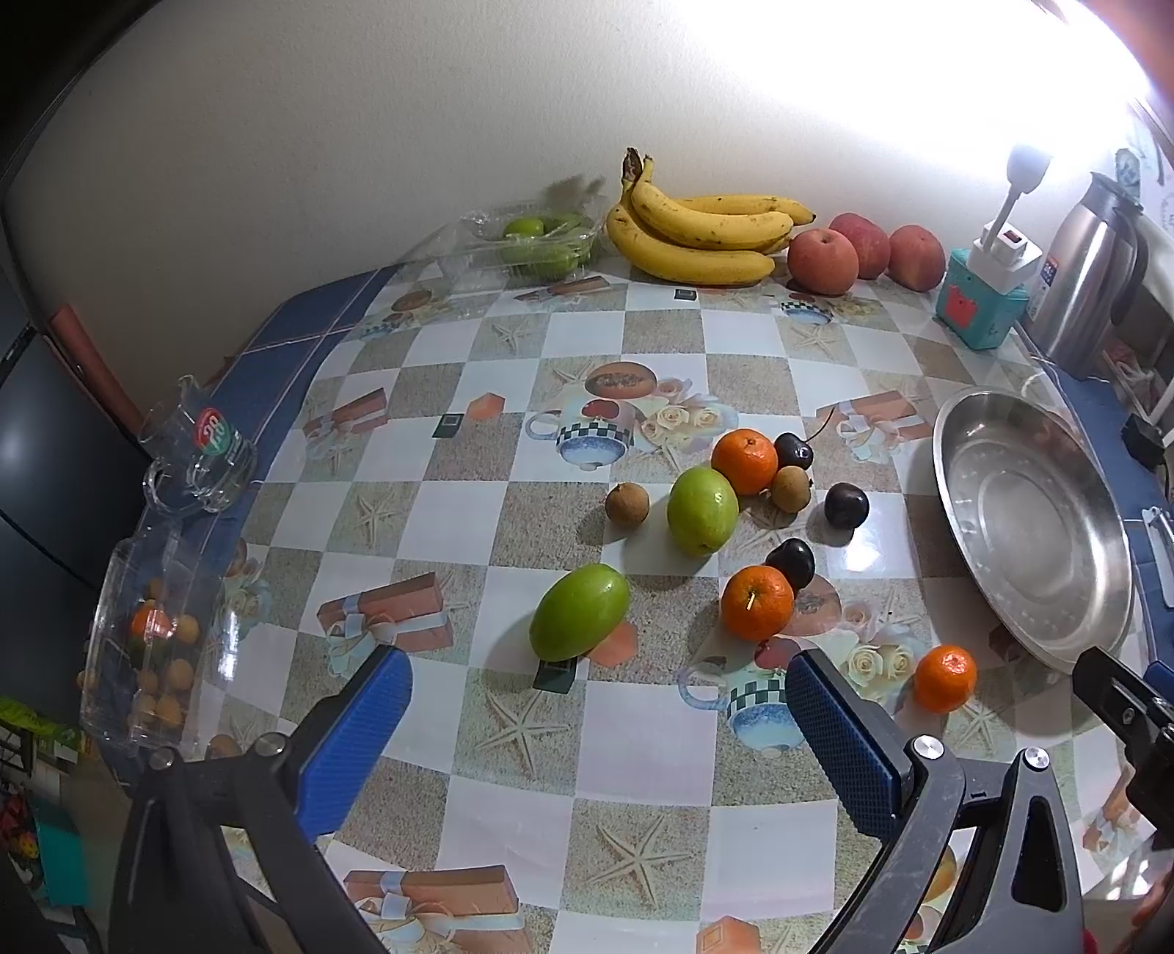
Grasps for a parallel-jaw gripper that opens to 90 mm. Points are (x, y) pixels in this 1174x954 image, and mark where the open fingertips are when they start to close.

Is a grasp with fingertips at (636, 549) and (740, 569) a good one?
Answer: No

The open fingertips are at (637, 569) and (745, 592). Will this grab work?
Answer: No

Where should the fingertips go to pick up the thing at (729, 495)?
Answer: [[650, 512], [753, 530]]

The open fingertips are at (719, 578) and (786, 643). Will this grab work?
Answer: Yes

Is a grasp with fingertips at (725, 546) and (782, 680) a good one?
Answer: No

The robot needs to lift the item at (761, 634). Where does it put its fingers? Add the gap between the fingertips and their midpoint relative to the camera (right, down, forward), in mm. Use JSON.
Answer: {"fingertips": [[706, 582], [799, 638]], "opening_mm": 59, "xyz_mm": [83, 49, 223]}

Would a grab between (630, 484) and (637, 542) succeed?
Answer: Yes

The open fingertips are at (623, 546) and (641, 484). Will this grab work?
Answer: Yes

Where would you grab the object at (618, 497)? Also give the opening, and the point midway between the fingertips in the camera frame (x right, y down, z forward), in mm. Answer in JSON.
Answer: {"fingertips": [[621, 470], [636, 561]], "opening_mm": 63, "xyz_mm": [20, -2, 265]}

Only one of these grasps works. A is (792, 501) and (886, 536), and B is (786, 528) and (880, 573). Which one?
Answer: A

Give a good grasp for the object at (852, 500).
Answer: [[809, 490], [874, 535]]

